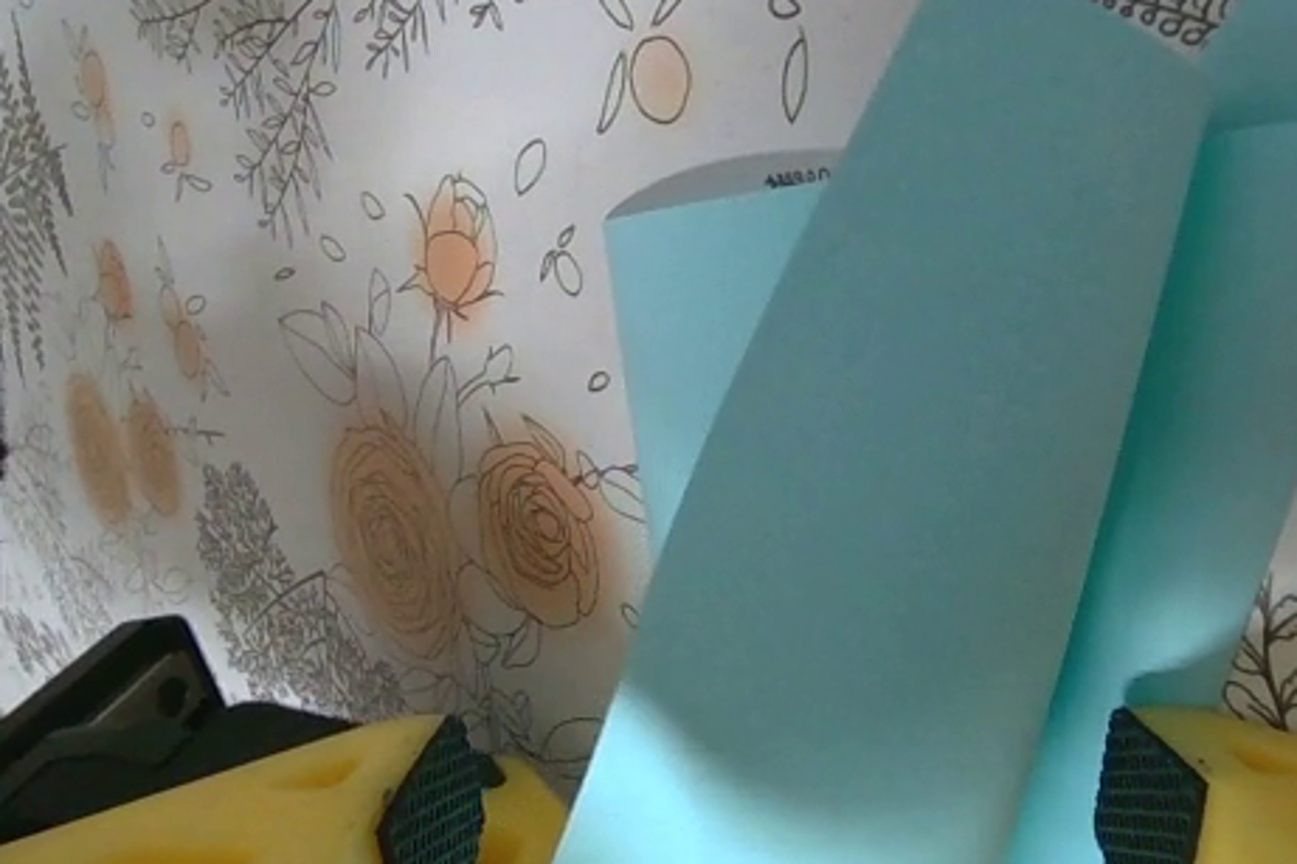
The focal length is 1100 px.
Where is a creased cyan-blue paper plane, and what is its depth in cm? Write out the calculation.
Location: (794, 814)
Edges: (710, 432), (1085, 560)
Size in the image = sqrt((1085 - 710)^2 + (560 - 432)^2) = 396 px
Actual size: about 3.2 cm
Distance = focal length * actual size / size in the image = 1100 * 3.2 / 396 = 8.9 cm
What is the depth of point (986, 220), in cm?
8.3
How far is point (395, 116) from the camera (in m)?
0.152
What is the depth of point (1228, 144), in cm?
7.7
